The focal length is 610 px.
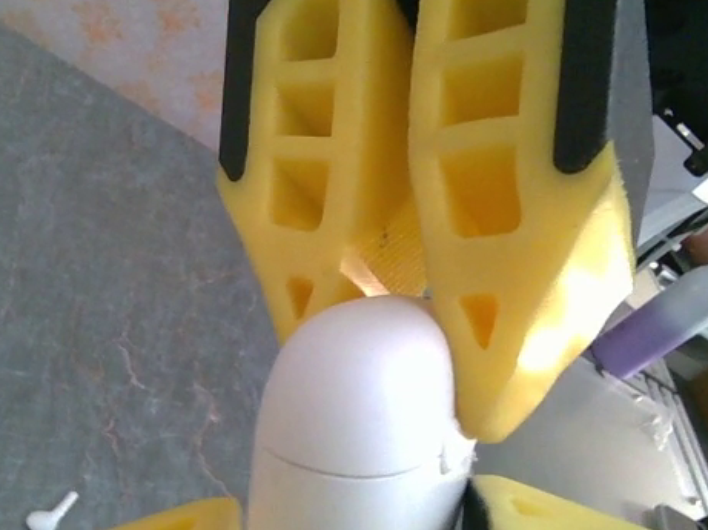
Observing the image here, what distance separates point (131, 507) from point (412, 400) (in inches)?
14.72

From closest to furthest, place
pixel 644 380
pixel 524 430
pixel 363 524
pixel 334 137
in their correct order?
pixel 363 524 < pixel 334 137 < pixel 524 430 < pixel 644 380

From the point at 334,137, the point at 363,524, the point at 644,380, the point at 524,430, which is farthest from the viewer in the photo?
the point at 644,380

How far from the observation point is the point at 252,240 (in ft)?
0.31

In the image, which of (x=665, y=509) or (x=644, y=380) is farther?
(x=644, y=380)

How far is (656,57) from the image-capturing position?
123 millimetres

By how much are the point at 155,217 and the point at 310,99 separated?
0.51 meters

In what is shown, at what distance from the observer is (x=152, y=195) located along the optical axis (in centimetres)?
58.8

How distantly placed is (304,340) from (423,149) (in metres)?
0.03

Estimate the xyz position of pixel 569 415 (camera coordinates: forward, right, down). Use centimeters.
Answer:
(75.0, 26.8, 18.7)

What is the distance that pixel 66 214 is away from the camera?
0.51m

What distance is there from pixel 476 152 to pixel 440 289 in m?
0.02

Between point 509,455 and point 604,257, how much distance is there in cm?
60.5

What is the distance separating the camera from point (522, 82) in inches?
2.90

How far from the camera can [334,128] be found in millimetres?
87

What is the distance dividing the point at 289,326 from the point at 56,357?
38.9cm

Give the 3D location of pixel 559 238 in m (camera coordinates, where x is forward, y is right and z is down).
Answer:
(0.070, 0.024, -0.003)

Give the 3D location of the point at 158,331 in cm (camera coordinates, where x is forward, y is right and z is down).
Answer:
(48.4, -15.8, 5.4)

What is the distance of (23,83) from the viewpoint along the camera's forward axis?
591 millimetres

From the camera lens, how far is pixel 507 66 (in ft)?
0.25

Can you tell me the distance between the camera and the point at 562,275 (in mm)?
71

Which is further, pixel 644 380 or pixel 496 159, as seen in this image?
pixel 644 380

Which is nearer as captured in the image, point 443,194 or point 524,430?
point 443,194
